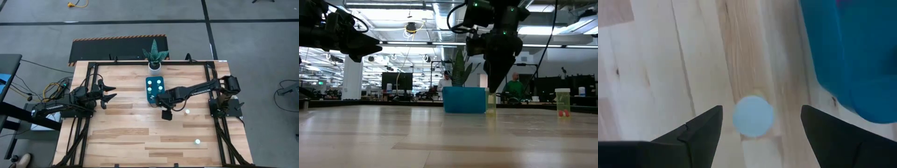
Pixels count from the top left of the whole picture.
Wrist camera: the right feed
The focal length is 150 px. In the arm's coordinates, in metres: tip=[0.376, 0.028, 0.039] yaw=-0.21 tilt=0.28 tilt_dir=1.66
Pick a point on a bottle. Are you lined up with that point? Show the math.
Bottle: at (753, 116)
Where the gripper would land: (762, 110)
Gap right in the picture ≈ -0.007 m
Gap up in the picture ≈ 0.000 m
Picture right, in the arm's axes = (cos(yaw), sin(yaw)) = (cos(-0.21), sin(-0.21)) = (0.978, -0.208)
Picture up, in the arm's axes = (-sin(yaw), cos(yaw)) = (0.208, 0.978)
Move = gap right × picture right + gap up × picture up = -0.007 × (0.978, -0.208) + 0.000 × (0.208, 0.978) = (-0.007, 0.001) m
Target = tip + move = (0.376, 0.028) + (-0.007, 0.001) = (0.369, 0.029) m
Length of the move = √((-0.007)² + 0.001²) = 0.007 m
Lined up (within 0.02 m)? 0.007 < 0.02, so yes
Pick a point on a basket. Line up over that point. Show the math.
Basket: at (852, 56)
Where the gripper would land: (762, 110)
Gap right in the picture ≈ 0.087 m
Gap up in the picture ≈ 0.042 m
Picture right, in the arm's axes = (cos(yaw), sin(yaw)) = (cos(-0.21), sin(-0.21)) = (0.978, -0.208)
Picture up, in the arm's axes = (-sin(yaw), cos(yaw)) = (0.208, 0.978)
Move = gap right × picture right + gap up × picture up = 0.087 × (0.978, -0.208) + 0.042 × (0.208, 0.978) = (0.094, 0.023) m
Target = tip + move = (0.376, 0.028) + (0.094, 0.023) = (0.470, 0.051) m
Length of the move = √(0.094² + 0.023²) = 0.097 m
Lined up to begin with (within 0.02 m)? 0.097 ≥ 0.02, so no
